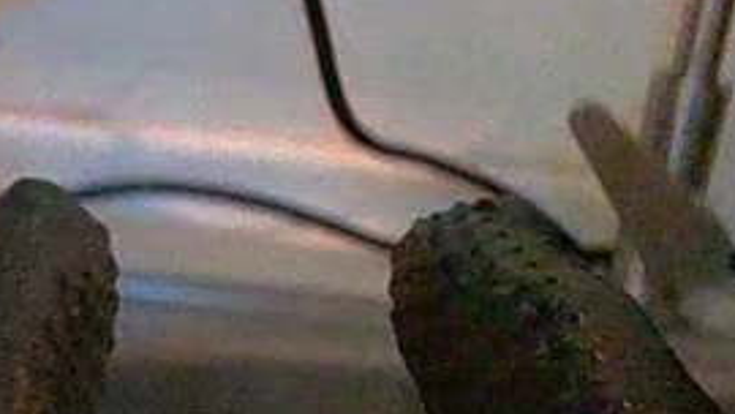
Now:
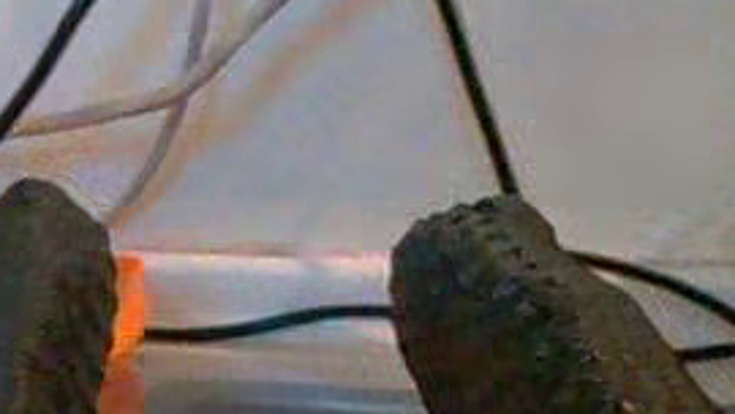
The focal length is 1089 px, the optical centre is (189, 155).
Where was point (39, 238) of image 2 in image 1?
on the gripper
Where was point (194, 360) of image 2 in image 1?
out of view
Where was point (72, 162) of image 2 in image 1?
out of view
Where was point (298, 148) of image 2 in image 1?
[111, 6]
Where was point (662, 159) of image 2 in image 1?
[490, 51]
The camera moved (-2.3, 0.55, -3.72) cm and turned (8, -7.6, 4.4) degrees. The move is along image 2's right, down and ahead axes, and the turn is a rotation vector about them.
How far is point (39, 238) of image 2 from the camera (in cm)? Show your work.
In image 1: it moves with the camera, so can't triangulate
Depth by eye: about 9.3 cm
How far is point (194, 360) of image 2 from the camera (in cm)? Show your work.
In image 1: out of view, so can't triangulate
Depth by eye: about 46.2 cm
